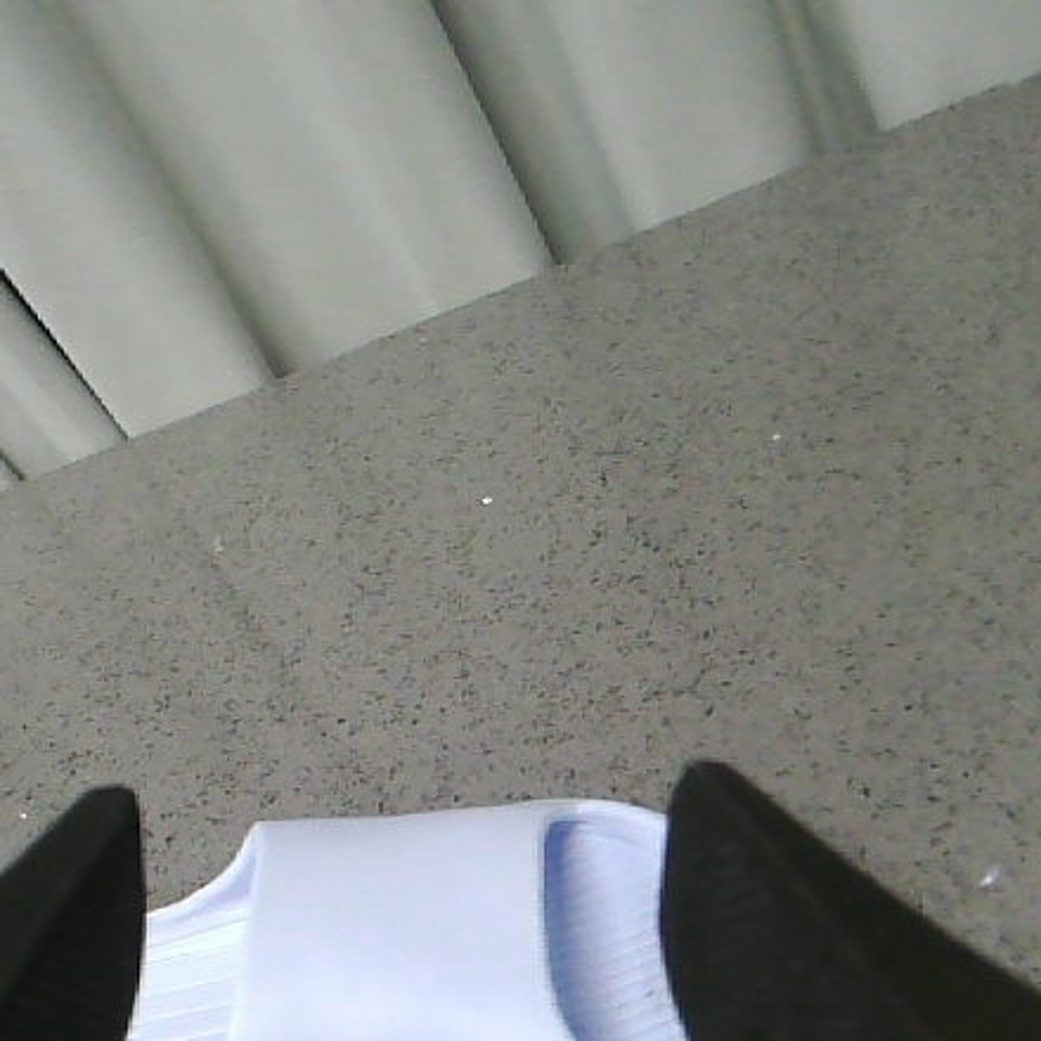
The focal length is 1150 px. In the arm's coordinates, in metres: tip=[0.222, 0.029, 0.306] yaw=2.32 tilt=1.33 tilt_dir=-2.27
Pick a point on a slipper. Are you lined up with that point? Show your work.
Slipper: pixel (401, 971)
Going straight down, the gripper lands: below the image
Offset right in the image ≈ -0.066 m
Offset up in the image ≈ 0.086 m
Image right, in the arm's axes = (cos(yaw), sin(yaw)) = (cos(2.32), sin(2.32)) = (-0.681, 0.732)
Image up, in the arm's axes = (-sin(yaw), cos(yaw)) = (-0.732, -0.681)
Move = offset right * image right + offset up * image up = -0.066 * (-0.681, 0.732) + 0.086 * (-0.732, -0.681) = (-0.018, -0.107) m
Target = tip + move = (0.222, 0.029) + (-0.018, -0.107) = (0.204, -0.078) m
Distance to move = sqrt((-0.018)^2 + (-0.107)^2) = 0.109 m
Lined up (within 0.02 m)? 0.109 >= 0.02, so no
